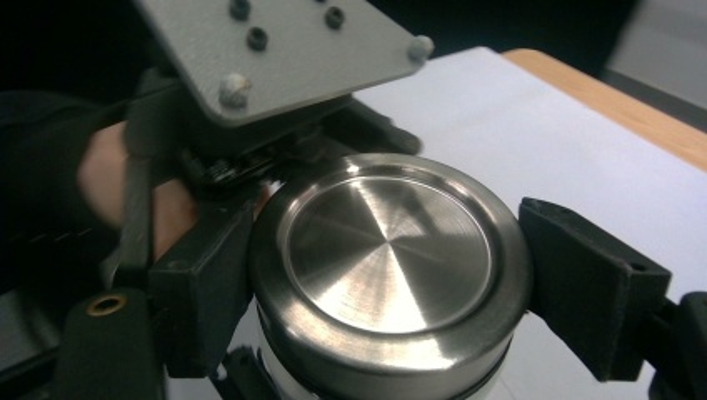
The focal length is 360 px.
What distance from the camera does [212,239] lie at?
7.2 cm

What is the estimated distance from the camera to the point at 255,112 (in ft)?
0.24

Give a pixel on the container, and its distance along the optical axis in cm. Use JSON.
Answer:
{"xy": [284, 367], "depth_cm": 7.8}

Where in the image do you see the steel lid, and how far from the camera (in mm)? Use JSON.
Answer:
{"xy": [389, 257], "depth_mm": 82}

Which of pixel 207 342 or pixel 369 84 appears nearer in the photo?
pixel 207 342

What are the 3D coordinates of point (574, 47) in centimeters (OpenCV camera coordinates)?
(81.8, -56.2, 132.8)

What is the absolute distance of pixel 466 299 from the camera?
0.08m

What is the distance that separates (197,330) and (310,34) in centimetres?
6.6

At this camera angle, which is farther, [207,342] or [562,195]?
[562,195]

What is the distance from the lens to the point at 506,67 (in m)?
0.52

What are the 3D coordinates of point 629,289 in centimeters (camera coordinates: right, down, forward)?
(5.0, 1.6, 6.5)

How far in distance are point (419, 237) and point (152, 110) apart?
88mm

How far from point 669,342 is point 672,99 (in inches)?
70.74

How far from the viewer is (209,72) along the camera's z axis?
0.07 meters

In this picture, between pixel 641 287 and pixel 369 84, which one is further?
pixel 369 84

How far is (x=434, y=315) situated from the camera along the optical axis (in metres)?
0.07

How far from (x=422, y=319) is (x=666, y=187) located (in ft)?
1.29

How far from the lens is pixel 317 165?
9.7 centimetres

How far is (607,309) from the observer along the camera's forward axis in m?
0.07
